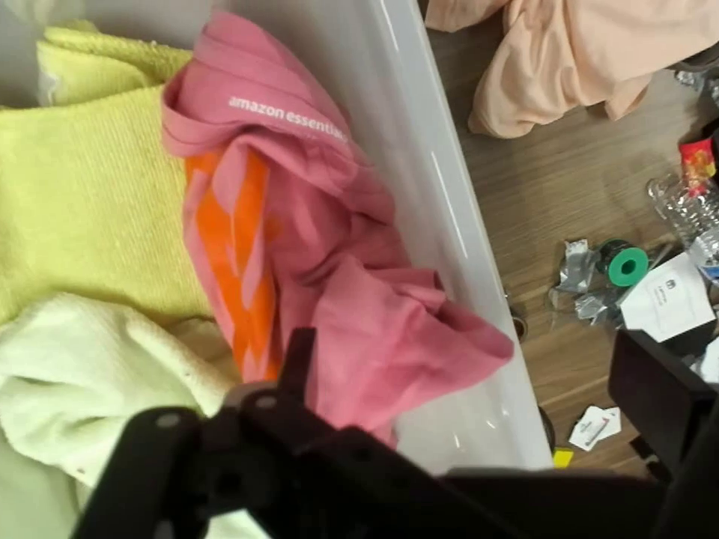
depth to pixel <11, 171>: 0.22 m
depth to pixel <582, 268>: 0.64 m
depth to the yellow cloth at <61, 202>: 0.23 m
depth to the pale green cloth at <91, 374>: 0.24 m
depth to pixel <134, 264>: 0.24 m
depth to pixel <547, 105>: 0.52 m
